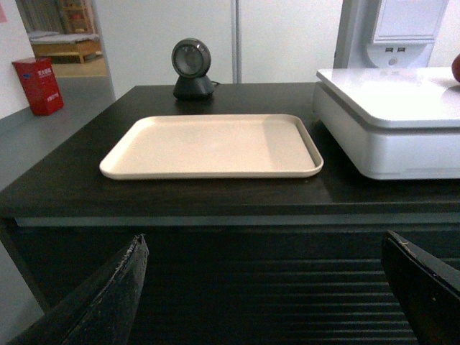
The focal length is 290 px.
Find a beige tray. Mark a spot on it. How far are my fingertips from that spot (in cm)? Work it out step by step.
Where the fingertips would meet: at (262, 244), depth ≈ 10.0 cm
Beige tray: at (270, 145), depth ≈ 46.1 cm
Forward = object depth − fingertip depth = 46.1 − 10.0 = 36.1 cm
Right of the fingertips ≈ 4.4 cm
Down from the fingertips ≈ -7.6 cm
Total distance = √(forward² + right² + down²) = √(36.1² + 4.4² + (-7.6)²) = 37.2 cm
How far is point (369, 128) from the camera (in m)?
0.329
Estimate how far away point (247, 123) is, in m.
0.545
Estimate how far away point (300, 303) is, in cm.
39.6
